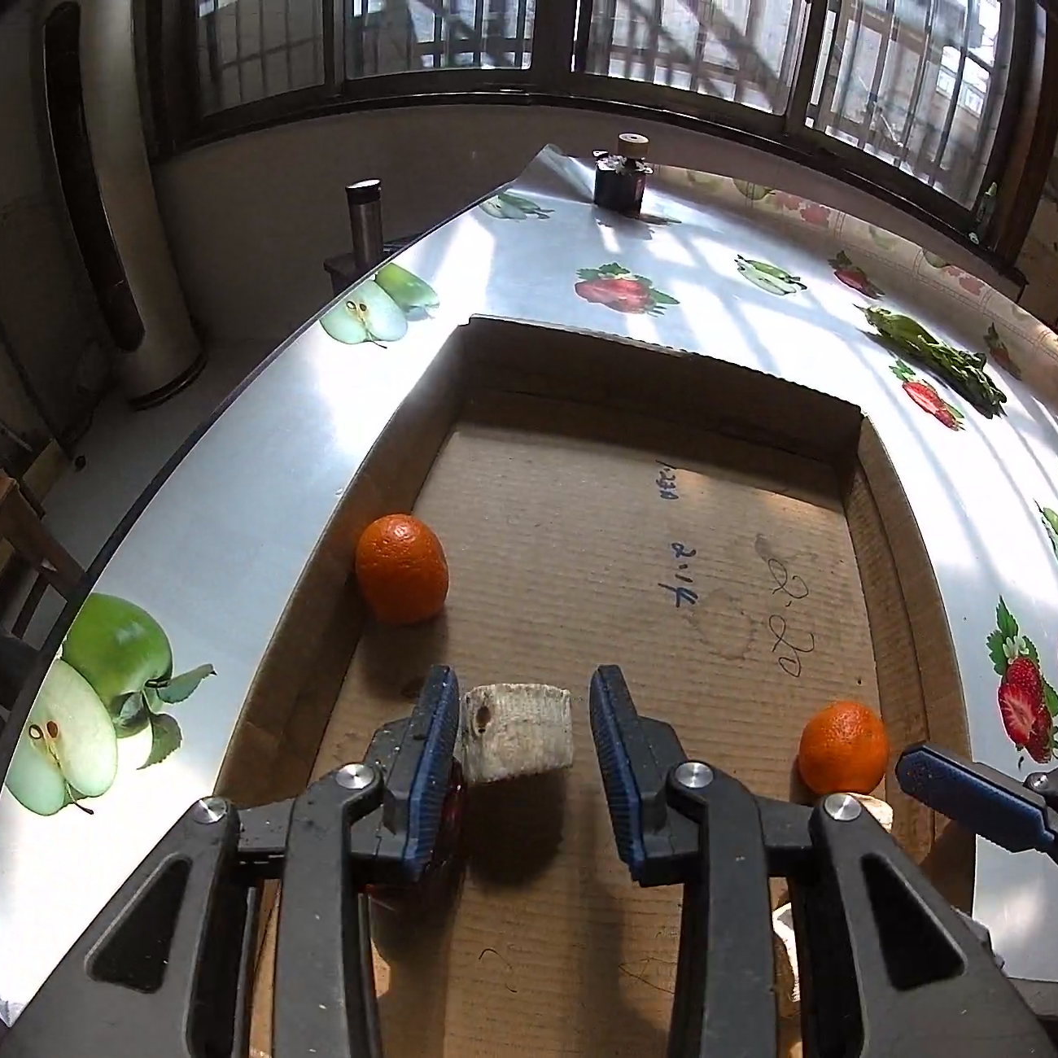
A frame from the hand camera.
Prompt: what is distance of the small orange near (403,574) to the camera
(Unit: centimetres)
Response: 14.1 cm.

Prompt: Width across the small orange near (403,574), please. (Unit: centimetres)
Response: 2.8 cm.

